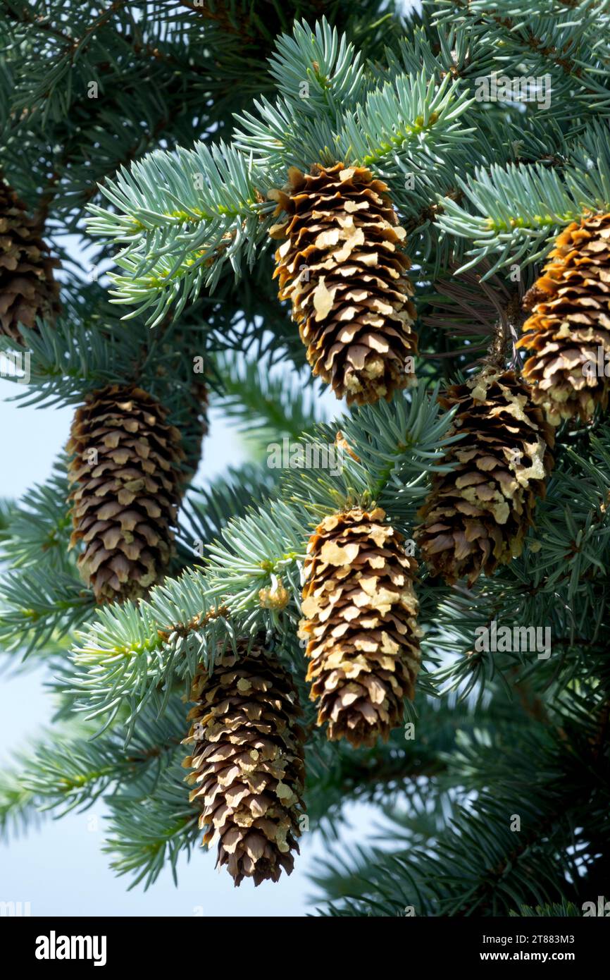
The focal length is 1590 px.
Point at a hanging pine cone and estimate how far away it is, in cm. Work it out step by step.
Location: (246, 761)
Edges: (241, 640), (256, 883)
Size in pixels = √((256 - 241)² + (883 - 640)²) = 243 px
Actual size ≈ 8.2 cm
Depth = focal length × actual size / size in pixels = 1590 × 8.2 / 243 = 53.7 cm
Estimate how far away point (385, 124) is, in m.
0.520
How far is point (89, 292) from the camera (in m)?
0.725
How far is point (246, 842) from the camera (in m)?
0.522
